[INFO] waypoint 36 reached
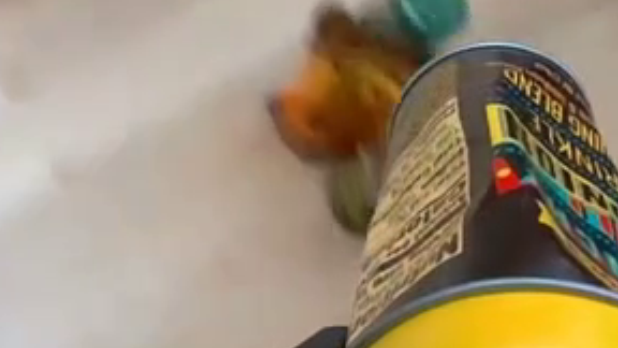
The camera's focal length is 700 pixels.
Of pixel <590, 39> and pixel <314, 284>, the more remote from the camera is pixel <590, 39>.
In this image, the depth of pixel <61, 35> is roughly 41 cm.
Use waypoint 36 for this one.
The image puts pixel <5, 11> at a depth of 40 cm.
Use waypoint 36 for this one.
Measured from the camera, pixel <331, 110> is 38 cm away.
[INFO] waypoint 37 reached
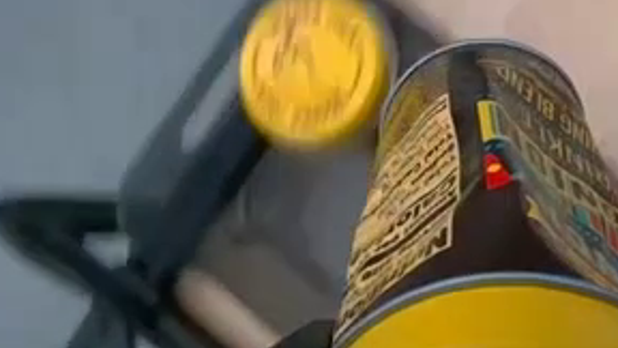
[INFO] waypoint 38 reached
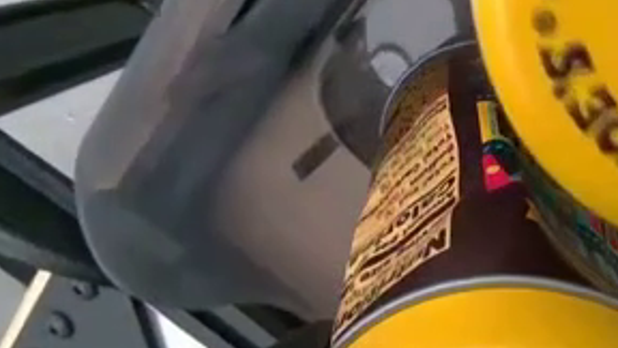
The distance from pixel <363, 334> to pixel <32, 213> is 14 cm.
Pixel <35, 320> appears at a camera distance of 22 cm.
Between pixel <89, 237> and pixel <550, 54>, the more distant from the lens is pixel <89, 237>.
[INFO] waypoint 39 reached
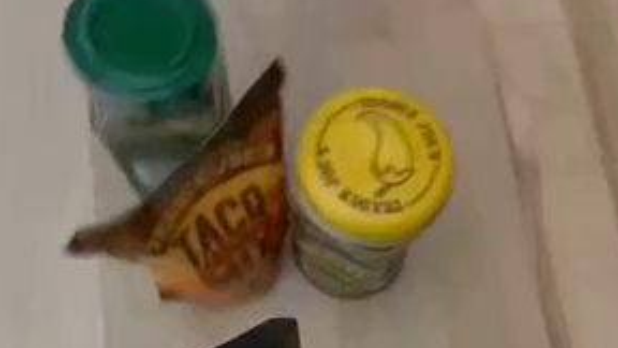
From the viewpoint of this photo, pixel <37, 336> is 30 cm away.
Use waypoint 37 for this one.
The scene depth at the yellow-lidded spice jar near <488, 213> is 8 cm.
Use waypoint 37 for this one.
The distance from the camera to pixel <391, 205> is 10 cm.
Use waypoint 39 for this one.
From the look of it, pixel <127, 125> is 23 cm from the camera.
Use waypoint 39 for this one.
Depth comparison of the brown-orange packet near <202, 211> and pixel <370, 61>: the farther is pixel <370, 61>.
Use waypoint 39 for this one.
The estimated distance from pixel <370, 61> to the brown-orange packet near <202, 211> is 15 cm.
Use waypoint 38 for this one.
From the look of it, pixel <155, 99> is 11 cm from the camera.
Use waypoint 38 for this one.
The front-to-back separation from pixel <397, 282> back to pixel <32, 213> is 11 cm.
